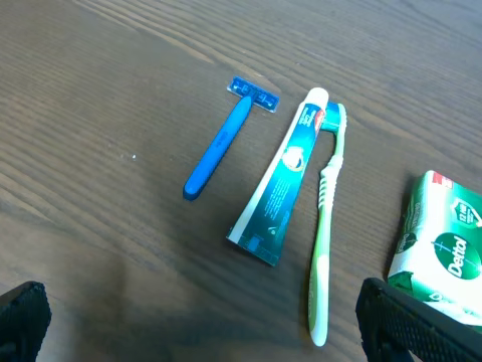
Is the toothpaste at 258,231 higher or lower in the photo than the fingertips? higher
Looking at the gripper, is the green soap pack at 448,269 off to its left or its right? right
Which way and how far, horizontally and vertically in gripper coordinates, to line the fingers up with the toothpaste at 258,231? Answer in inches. 1.5 to the right, 1.7 down
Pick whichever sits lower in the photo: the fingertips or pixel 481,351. pixel 481,351
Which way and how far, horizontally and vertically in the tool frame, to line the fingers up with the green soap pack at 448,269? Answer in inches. 5.7 to the right, 2.1 down
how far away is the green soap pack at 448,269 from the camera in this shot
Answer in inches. 7.2
